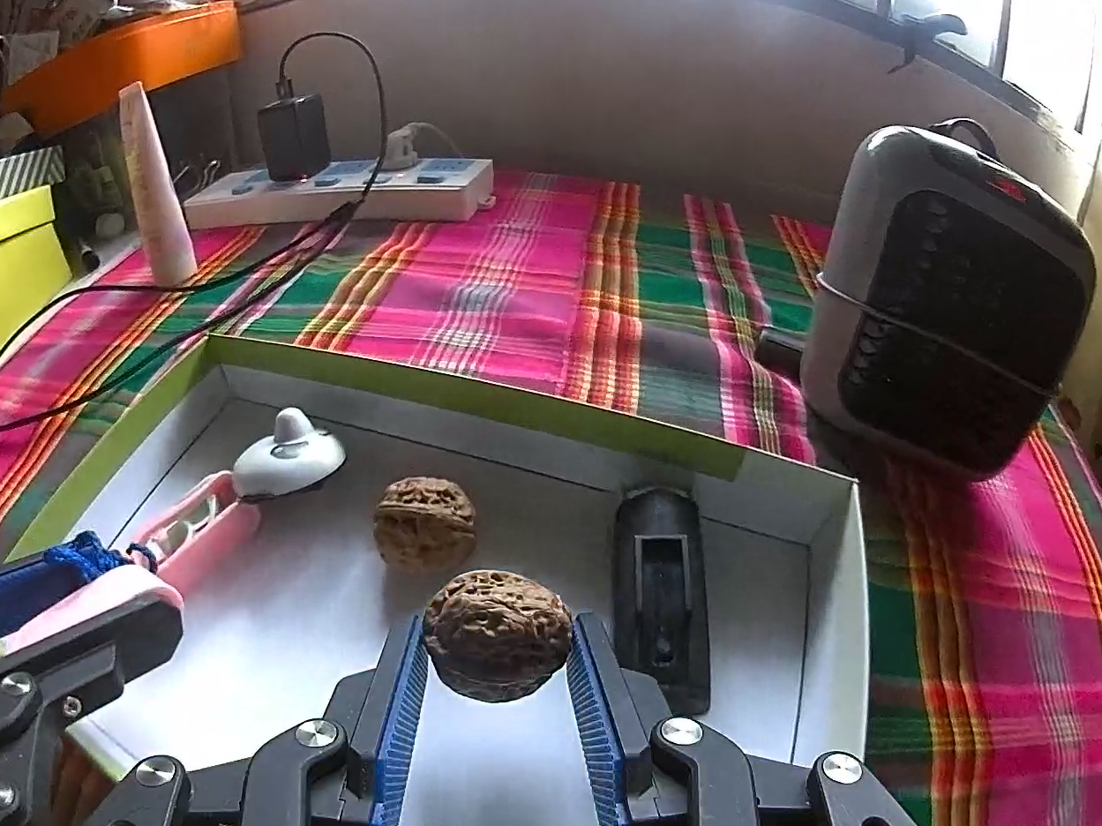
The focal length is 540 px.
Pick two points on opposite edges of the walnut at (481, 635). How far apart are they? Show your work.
Physical span ≈ 3.1 cm
Opposite edges: (425, 634), (572, 639)
Span in the image = √((572 - 425)² + (639 - 634)²) = 147 px
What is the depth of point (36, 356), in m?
0.27
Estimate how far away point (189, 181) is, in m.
0.44
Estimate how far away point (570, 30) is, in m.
0.35
